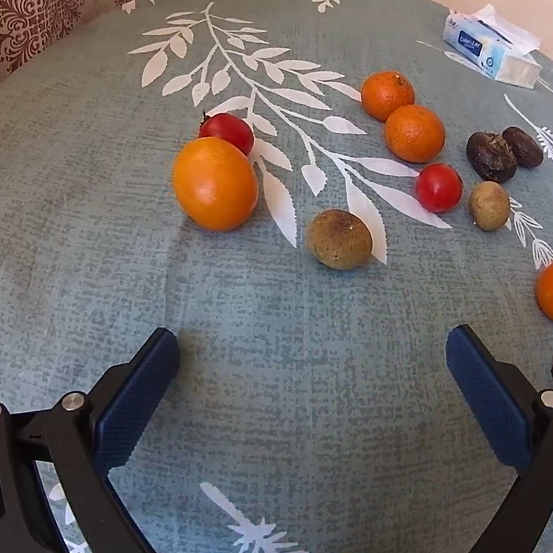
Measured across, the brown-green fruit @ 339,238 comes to three centimetres.
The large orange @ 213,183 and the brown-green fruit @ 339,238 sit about five centimetres from each other.
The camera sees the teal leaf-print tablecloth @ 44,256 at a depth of twelve centimetres.
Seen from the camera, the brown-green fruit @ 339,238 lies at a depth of thirteen centimetres.
